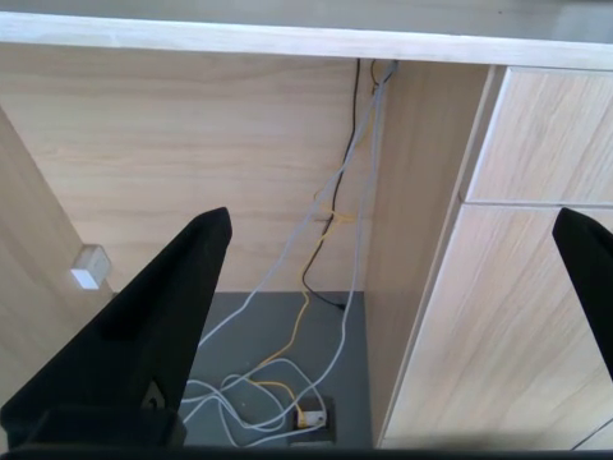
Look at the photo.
I'd like to know the width of the small white box.
87 millimetres wide.

Where along the depth axis is the small white box, counting from the camera?
Its depth is about 1085 millimetres.

